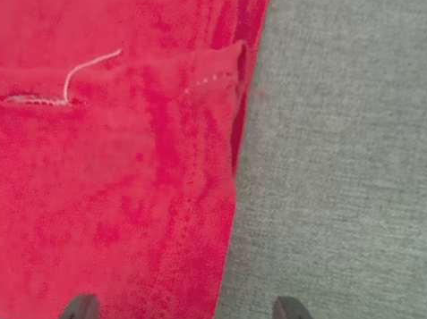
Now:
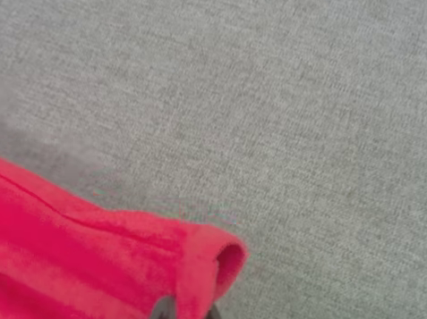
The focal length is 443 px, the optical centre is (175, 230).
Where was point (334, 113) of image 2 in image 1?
out of view
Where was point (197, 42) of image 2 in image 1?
out of view
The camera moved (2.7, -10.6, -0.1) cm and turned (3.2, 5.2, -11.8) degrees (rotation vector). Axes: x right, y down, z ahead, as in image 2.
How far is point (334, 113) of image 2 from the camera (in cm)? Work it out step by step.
Same point in image 1: out of view, so can't triangulate
Estimated depth ≈ 17.4 cm
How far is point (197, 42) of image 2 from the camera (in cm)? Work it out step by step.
Same point in image 1: out of view, so can't triangulate
Estimated depth ≈ 18.6 cm
